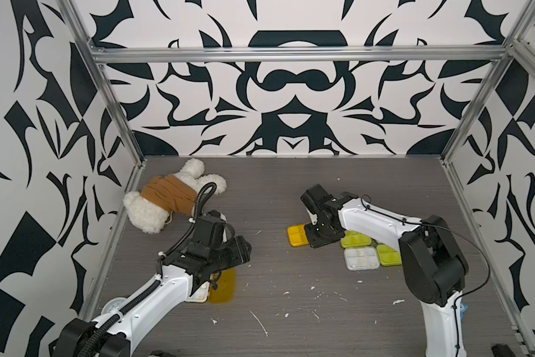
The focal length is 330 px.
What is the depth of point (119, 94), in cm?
106.6
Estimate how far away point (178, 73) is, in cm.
101.4
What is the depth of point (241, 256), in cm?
77.3
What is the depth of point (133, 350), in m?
0.475
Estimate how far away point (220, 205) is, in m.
1.100
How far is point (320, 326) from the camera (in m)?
0.853
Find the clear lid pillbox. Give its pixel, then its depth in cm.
(356, 259), 96.1 cm
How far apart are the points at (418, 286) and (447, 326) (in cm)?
13.4
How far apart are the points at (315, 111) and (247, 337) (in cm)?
74.3
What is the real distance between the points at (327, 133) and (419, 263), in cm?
73.7
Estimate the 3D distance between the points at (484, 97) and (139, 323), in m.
1.150
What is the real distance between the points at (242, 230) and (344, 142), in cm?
51.9
